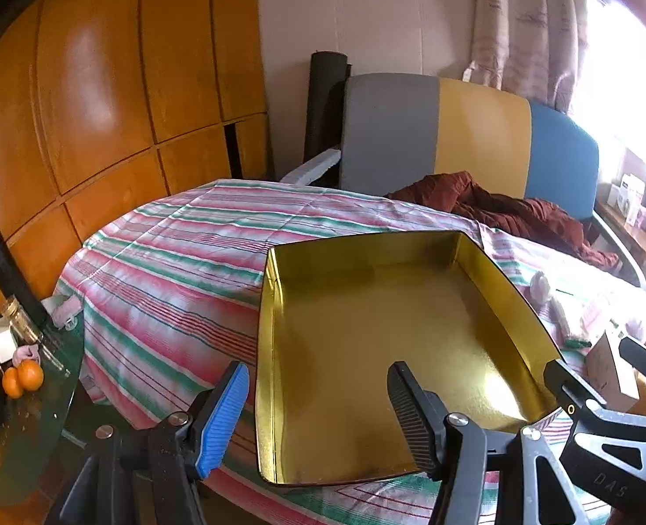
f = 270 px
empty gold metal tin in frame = yes
